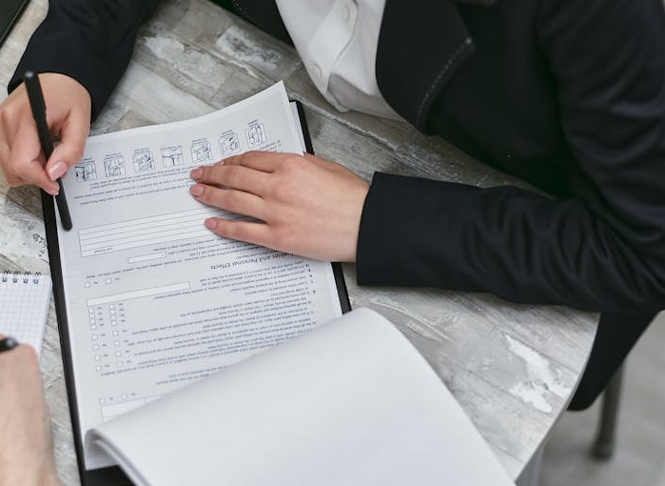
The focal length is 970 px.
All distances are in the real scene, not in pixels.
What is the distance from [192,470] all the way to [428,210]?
0.35 meters

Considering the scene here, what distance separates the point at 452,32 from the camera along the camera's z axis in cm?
91

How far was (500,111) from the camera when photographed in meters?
0.96

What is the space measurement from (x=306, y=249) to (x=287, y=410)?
0.19m

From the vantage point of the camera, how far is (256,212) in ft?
3.16

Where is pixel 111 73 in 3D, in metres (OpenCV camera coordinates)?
(-0.24, -0.18, 1.04)

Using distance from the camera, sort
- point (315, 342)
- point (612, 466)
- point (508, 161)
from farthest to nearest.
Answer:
point (612, 466) → point (508, 161) → point (315, 342)

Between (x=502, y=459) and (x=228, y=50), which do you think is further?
(x=228, y=50)

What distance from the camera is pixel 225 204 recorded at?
0.98 m

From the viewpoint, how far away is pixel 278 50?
1101mm

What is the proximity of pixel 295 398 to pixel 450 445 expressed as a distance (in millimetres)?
138

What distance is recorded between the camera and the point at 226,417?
2.65ft

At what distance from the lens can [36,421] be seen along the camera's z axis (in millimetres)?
858

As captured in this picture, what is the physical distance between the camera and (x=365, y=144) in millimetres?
1052

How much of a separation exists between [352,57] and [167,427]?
45cm

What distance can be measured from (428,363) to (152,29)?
503 millimetres

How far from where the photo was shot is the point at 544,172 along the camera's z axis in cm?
101

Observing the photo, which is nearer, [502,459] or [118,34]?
[502,459]

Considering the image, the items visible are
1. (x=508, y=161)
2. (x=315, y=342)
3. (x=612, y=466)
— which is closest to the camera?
(x=315, y=342)

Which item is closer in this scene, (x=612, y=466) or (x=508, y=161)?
(x=508, y=161)

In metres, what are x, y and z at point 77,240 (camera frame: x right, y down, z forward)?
(-0.26, 0.00, 0.97)

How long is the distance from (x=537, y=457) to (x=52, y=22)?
2.33 feet

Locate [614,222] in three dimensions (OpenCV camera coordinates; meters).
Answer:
(0.26, -0.02, 0.92)
